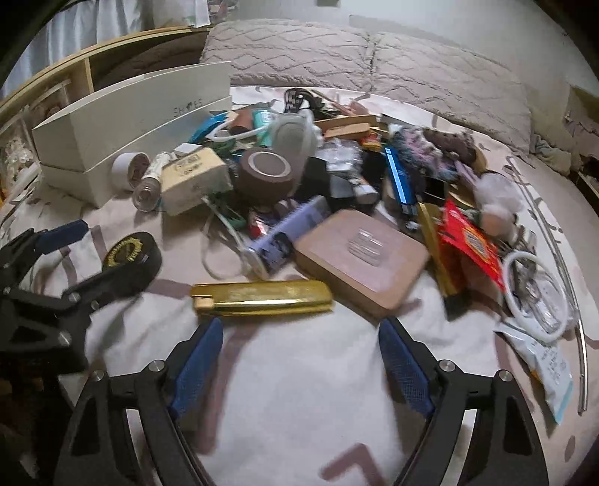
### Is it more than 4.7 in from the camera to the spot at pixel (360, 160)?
yes

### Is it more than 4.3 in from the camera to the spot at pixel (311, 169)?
yes

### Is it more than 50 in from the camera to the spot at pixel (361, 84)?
no

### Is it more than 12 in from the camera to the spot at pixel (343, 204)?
no

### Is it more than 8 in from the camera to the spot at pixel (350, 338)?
no

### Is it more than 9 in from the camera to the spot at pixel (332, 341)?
no

